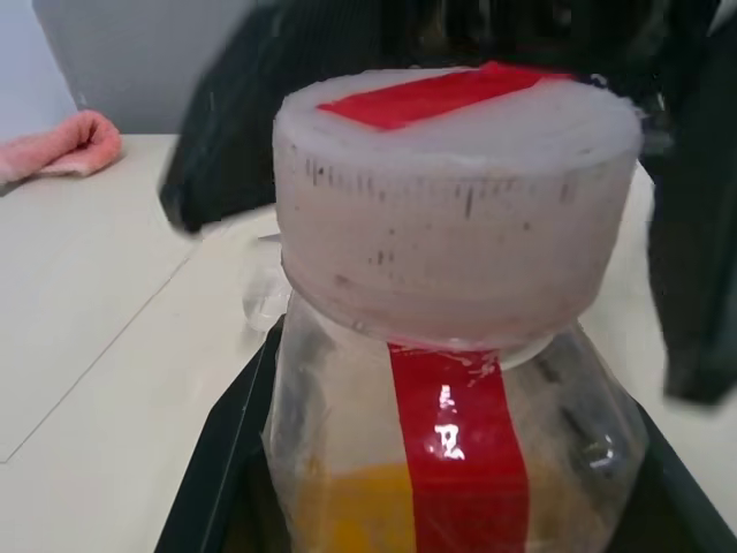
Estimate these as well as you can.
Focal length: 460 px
At what distance from the camera does the spot at pixel x=100, y=343 appear? In cm, please.
28.5 centimetres
Tell me how far into the scene the spot at pixel x=80, y=402 sits, measured from the camera. In cm, please.
24.7 centimetres
Report the depth value at the spot at pixel x=76, y=75. In cm, please.
62.6 centimetres
How much distance separates the camera from the spot at pixel x=47, y=38? In cm, please.
59.8 centimetres
